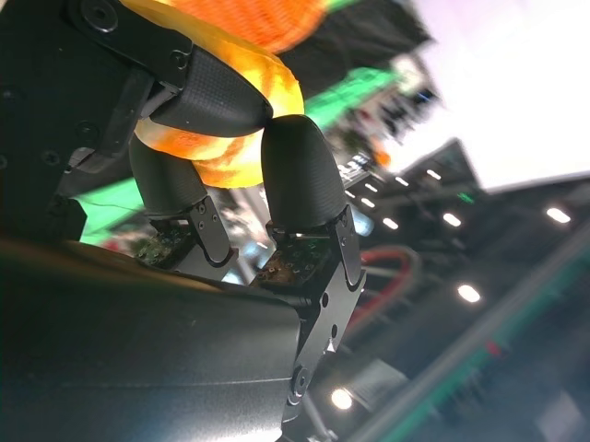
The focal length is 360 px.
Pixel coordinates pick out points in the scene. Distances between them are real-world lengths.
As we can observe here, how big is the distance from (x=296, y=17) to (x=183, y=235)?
1.346 feet

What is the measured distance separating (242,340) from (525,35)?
7.124 feet

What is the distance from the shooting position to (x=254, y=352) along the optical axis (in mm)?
71

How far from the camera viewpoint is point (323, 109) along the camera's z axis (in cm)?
112.7

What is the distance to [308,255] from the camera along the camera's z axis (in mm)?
111

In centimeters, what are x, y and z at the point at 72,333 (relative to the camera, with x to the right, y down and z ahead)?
(-3.0, 1.5, 4.7)

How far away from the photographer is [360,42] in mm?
979

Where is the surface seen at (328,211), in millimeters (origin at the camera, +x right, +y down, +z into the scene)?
(9, -3, 114)

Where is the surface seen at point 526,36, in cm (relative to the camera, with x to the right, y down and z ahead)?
(109.5, -88.8, 170.5)

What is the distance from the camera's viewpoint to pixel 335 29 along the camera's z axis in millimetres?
941

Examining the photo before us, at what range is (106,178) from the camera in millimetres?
803

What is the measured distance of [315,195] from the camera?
0.365 ft

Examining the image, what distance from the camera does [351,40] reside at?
38.04 inches

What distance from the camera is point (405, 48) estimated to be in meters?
1.039

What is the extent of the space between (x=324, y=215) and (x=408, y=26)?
1114 millimetres

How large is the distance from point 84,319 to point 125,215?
1210 mm
